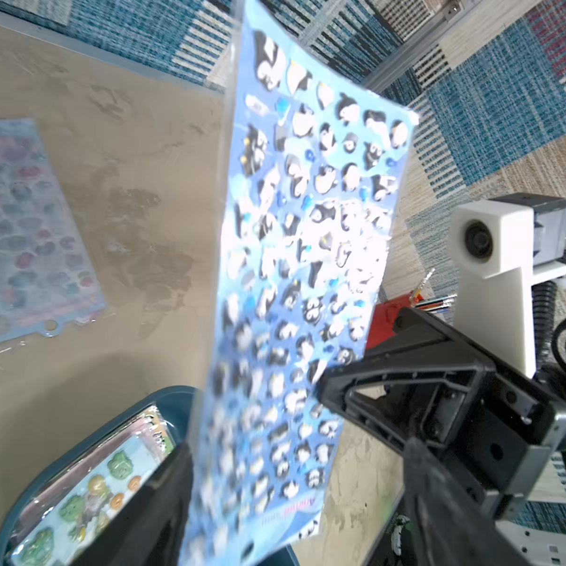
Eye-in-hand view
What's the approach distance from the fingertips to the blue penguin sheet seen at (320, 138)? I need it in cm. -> 6.8cm
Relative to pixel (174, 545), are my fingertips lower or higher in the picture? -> higher
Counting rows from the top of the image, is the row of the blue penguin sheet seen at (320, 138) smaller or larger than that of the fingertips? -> smaller
